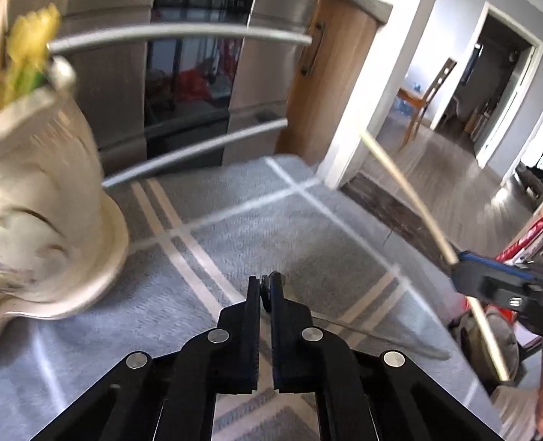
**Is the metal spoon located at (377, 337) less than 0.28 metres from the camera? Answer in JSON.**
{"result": true}

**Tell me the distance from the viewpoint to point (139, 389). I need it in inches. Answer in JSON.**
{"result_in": 2.1}

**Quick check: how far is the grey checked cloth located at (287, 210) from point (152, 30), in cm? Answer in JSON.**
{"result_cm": 27.0}

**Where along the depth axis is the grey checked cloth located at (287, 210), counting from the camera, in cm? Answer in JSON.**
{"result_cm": 22.1}

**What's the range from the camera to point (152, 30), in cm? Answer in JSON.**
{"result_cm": 23.3}

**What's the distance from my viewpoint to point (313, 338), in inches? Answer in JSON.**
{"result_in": 3.0}

